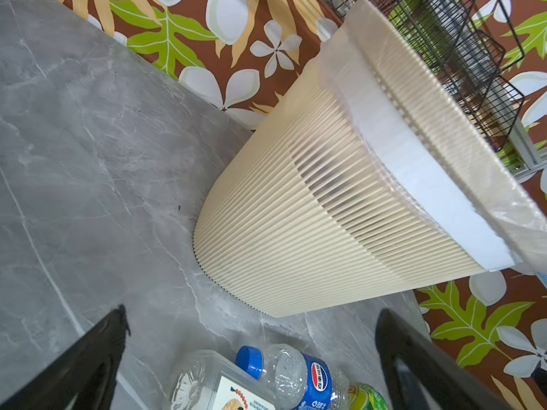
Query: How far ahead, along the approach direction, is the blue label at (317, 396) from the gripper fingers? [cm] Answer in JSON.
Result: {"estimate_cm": 9.1}
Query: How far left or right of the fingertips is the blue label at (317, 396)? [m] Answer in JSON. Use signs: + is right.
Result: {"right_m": 0.078}
